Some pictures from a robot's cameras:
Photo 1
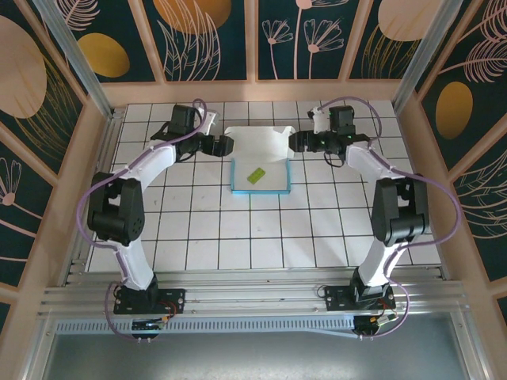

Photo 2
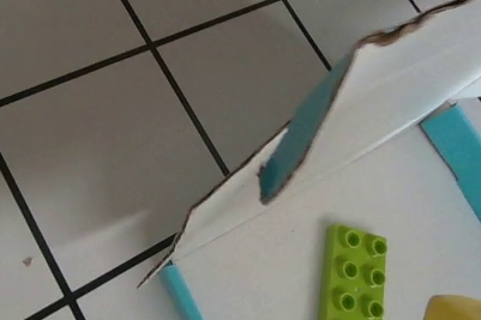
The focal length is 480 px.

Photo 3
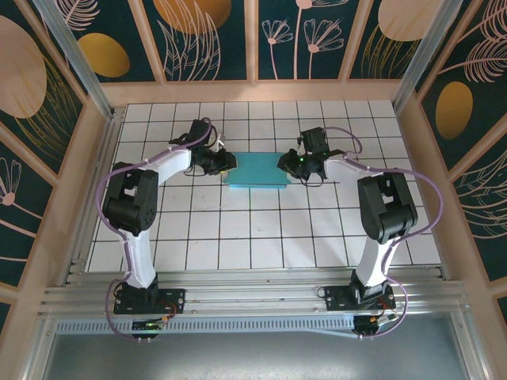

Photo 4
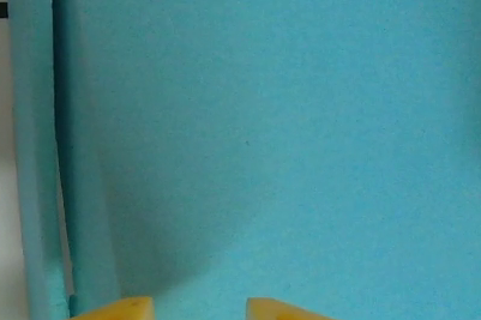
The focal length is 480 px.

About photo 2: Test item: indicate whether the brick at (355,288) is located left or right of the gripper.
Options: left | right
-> right
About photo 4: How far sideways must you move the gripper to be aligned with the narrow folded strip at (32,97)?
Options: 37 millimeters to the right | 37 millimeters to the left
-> 37 millimeters to the left
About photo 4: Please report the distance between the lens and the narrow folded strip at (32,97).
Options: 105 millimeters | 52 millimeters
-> 105 millimeters
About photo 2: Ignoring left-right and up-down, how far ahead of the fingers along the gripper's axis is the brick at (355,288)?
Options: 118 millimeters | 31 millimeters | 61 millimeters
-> 118 millimeters
